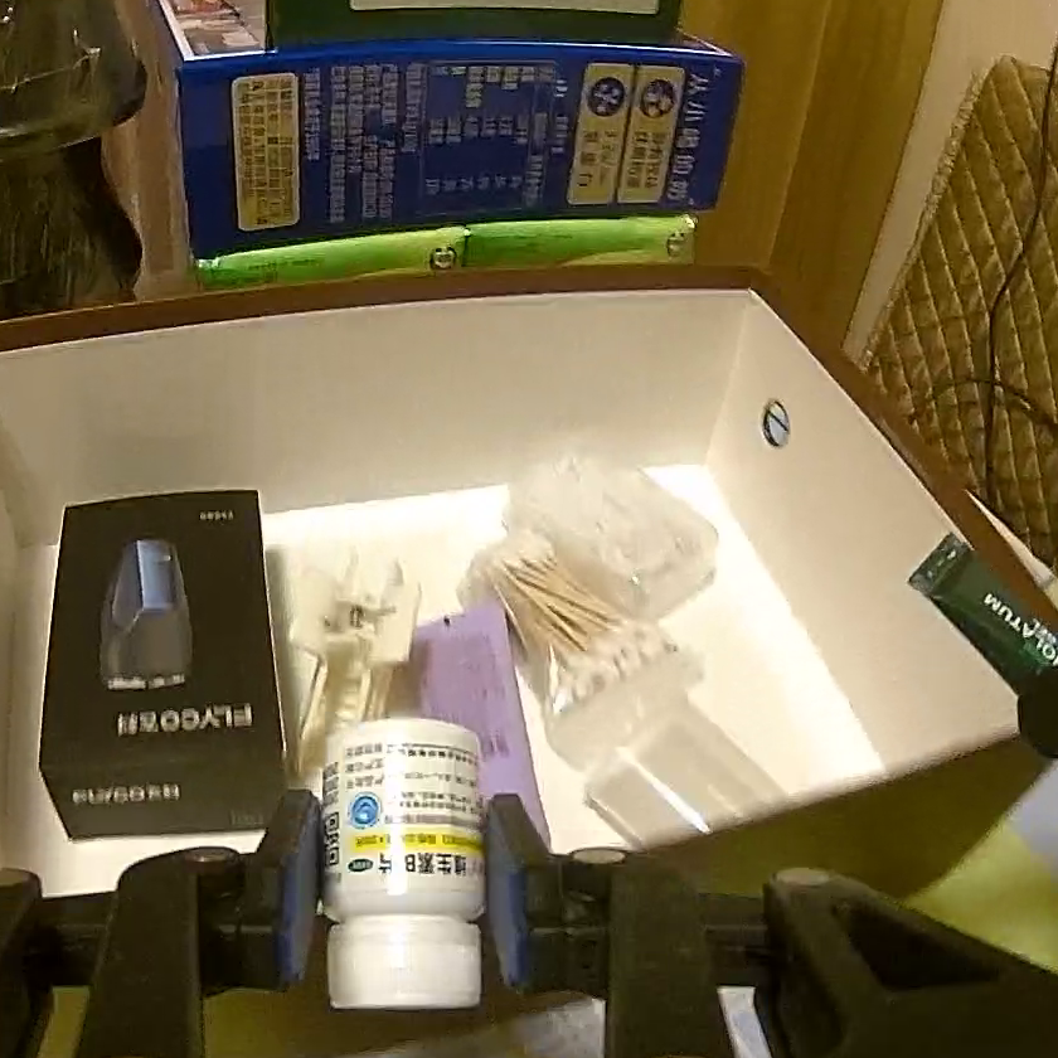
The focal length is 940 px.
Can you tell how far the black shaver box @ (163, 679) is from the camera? Depth: 30.3 cm.
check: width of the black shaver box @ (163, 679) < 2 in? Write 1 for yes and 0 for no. 0
